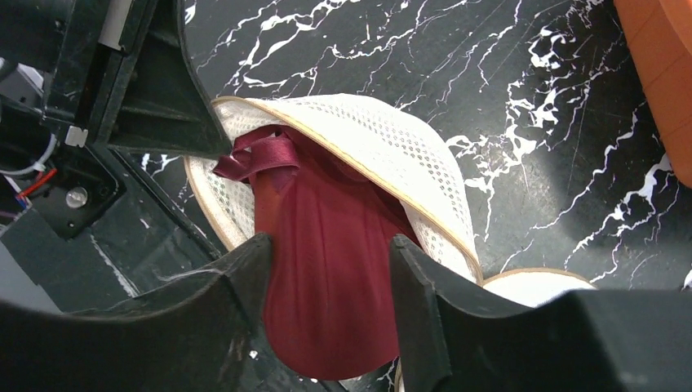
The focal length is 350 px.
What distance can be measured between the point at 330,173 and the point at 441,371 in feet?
0.427

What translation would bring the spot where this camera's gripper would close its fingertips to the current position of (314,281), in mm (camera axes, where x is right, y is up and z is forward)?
(-8, -22, 22)

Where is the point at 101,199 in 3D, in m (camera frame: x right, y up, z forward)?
(-0.221, 0.000, 0.316)

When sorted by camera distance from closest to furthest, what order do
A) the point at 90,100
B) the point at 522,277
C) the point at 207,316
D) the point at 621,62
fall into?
the point at 207,316 < the point at 90,100 < the point at 522,277 < the point at 621,62

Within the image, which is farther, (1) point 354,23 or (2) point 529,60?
(1) point 354,23

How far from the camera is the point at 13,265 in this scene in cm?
31.4

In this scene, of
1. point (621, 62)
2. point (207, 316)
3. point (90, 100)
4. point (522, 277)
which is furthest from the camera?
point (621, 62)

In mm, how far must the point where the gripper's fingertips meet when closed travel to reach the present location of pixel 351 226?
33

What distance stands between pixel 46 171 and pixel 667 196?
1.740 ft

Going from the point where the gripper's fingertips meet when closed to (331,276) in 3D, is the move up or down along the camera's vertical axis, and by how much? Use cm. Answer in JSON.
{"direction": "down", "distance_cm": 2.0}

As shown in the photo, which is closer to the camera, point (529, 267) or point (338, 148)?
point (338, 148)

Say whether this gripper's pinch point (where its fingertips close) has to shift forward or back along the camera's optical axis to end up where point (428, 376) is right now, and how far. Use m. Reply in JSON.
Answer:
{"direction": "back", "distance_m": 0.067}

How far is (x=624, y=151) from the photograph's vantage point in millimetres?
286

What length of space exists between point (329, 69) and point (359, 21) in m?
0.057

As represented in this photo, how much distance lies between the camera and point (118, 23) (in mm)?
146

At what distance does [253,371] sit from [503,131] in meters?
0.284

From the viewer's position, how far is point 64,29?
0.143 m

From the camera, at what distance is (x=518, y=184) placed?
11.34 inches

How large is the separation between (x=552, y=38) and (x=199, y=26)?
336 millimetres

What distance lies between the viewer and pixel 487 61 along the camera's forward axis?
0.316 metres

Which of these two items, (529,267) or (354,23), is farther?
(354,23)

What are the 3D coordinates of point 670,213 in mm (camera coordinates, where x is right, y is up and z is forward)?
(252, -11, 272)

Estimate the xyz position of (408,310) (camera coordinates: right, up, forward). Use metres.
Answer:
(0.018, -0.033, 0.105)

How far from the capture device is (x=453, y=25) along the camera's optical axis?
1.073 ft

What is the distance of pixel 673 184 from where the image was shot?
277mm

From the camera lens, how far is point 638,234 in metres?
0.271

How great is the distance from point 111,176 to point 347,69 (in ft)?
0.779
